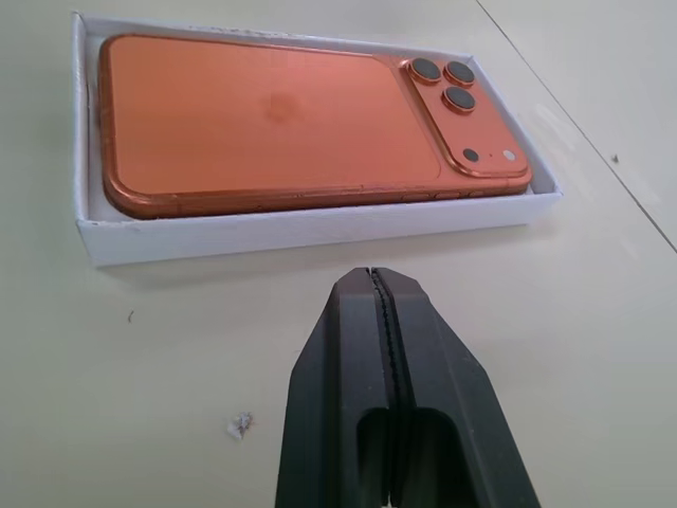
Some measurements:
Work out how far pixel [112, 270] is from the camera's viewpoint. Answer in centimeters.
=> 13 centimeters
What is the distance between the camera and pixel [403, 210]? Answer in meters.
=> 0.15 meters
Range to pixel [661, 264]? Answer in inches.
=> 8 inches
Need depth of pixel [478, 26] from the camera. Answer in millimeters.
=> 293 millimeters
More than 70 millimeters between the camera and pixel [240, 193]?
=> Yes
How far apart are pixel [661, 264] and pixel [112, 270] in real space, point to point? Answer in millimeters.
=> 248 millimeters
